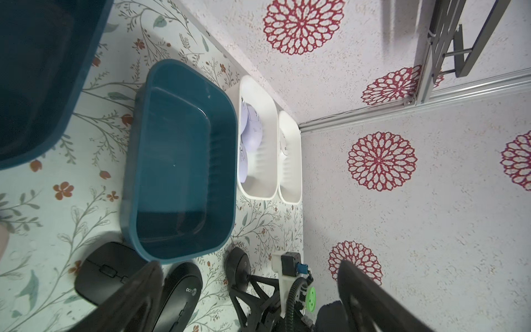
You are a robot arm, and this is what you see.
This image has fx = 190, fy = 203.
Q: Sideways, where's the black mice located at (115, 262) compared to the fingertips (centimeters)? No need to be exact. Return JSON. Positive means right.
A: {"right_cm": -16}
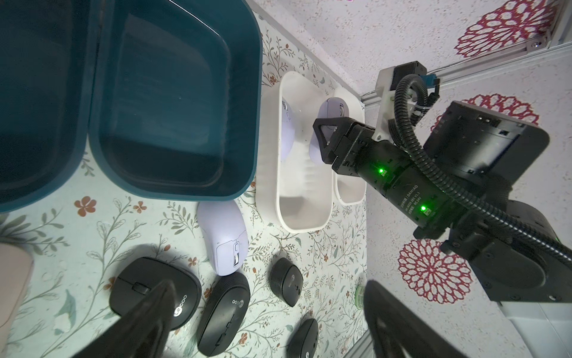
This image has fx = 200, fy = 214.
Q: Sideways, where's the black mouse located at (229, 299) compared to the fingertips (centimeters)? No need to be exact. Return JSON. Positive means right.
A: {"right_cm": -6}
